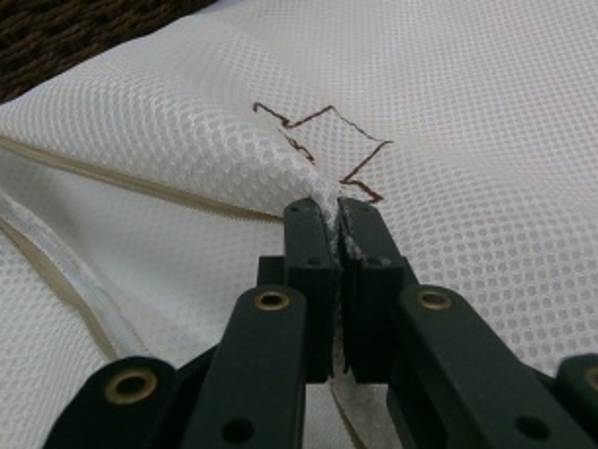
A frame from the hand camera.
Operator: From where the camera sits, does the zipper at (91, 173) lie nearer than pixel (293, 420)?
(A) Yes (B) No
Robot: (B)
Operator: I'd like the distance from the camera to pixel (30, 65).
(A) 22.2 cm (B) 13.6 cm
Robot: (A)
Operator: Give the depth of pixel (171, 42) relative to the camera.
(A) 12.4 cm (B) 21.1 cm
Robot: (B)
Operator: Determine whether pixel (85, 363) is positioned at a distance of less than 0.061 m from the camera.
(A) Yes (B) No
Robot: (B)
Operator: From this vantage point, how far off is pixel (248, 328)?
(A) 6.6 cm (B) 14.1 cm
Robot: (A)
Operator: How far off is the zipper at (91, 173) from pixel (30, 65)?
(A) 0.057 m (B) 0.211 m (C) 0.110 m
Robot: (C)
